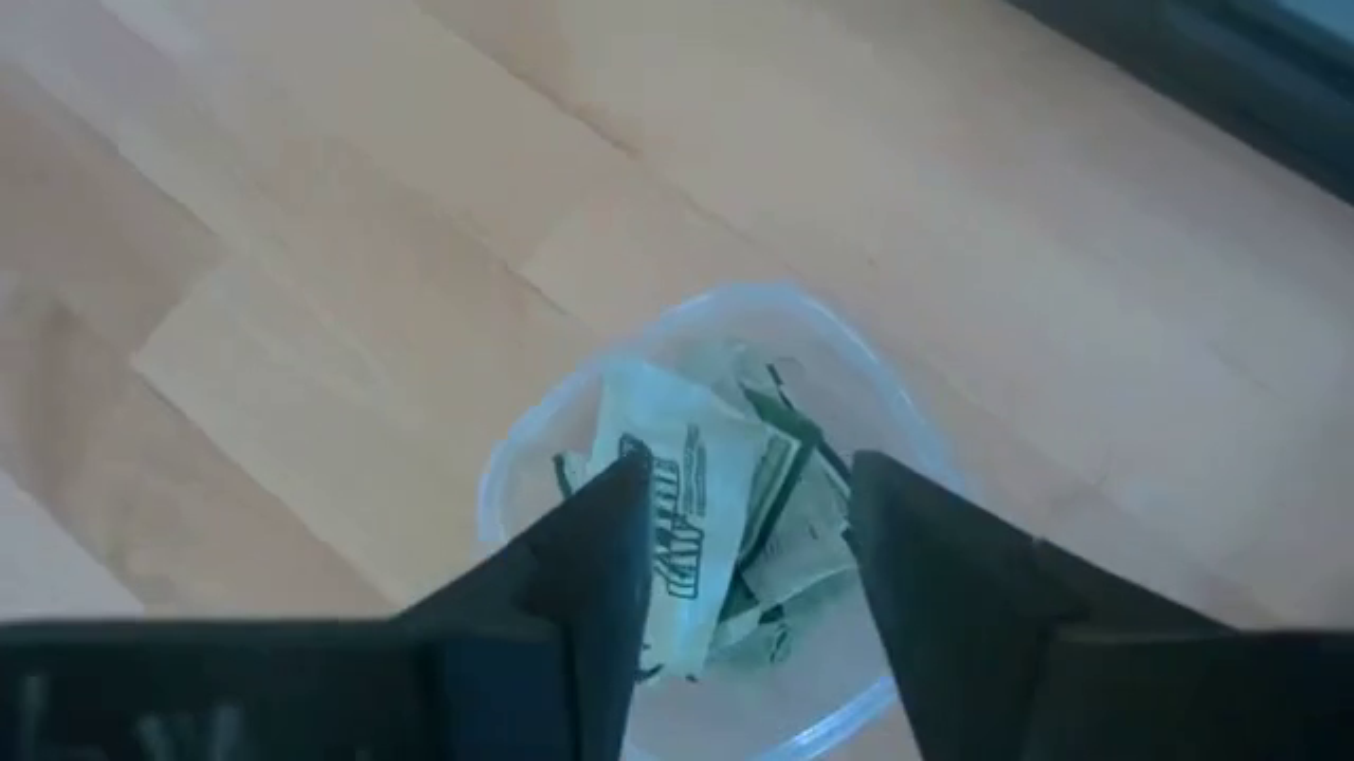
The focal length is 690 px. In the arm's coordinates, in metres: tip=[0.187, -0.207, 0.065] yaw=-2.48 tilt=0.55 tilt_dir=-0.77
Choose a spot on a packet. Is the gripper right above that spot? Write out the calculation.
Packet: pixel (675, 525)
Spot straight below the gripper: (741, 495)
Offset right in the image ≈ -0.011 m
Offset up in the image ≈ -0.005 m
Image right, in the arm's axes = (cos(yaw), sin(yaw)) = (cos(-2.48), sin(-2.48)) = (-0.789, -0.614)
Image up, in the arm's axes = (-sin(yaw), cos(yaw)) = (0.614, -0.789)
Move = offset right × image right + offset up × image up = -0.011 × (-0.789, -0.614) + (-0.005) × (0.614, -0.789) = (0.006, 0.011) m
Target = tip + move = (0.187, -0.207) + (0.006, 0.011) = (0.193, -0.196) m
Distance to move = √(0.006² + 0.011²) = 0.013 m
Lined up (within 0.02 m)? 0.013 < 0.02, so yes
